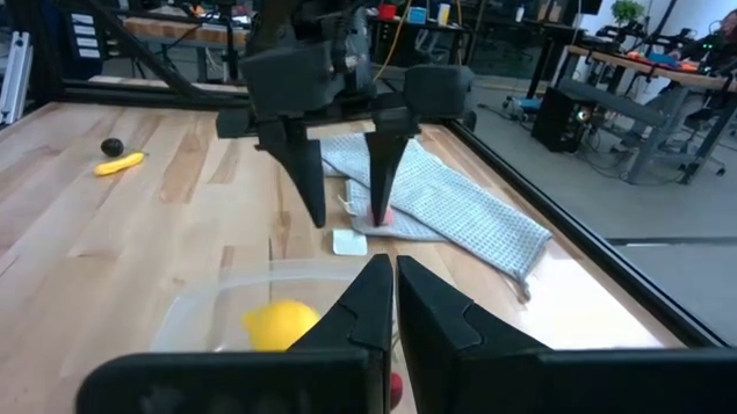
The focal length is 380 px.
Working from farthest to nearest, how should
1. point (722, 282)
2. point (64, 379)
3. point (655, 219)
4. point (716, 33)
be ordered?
1. point (716, 33)
2. point (655, 219)
3. point (722, 282)
4. point (64, 379)

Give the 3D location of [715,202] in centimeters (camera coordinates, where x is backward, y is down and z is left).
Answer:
(-301.5, -3.7, -278.2)

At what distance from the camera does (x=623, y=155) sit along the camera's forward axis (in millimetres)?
3579

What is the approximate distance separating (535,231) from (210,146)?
469mm

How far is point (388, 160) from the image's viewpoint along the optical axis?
0.273 metres

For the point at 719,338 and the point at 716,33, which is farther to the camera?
the point at 716,33

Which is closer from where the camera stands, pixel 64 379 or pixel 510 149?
pixel 64 379

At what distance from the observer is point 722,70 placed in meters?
2.927

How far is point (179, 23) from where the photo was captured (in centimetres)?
156.2

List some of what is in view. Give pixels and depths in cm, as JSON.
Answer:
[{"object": "small white block", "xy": [349, 241], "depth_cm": 40.3}]

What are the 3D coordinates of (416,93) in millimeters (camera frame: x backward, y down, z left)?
(-242, -73, -31)

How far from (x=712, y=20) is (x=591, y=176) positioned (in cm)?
215.6

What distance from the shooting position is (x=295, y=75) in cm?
21.6

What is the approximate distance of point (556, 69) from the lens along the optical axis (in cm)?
385.9

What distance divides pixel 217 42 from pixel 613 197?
2.857 meters

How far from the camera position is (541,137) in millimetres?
3656

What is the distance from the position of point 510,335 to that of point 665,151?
4218 millimetres

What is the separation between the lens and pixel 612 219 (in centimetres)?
253.2
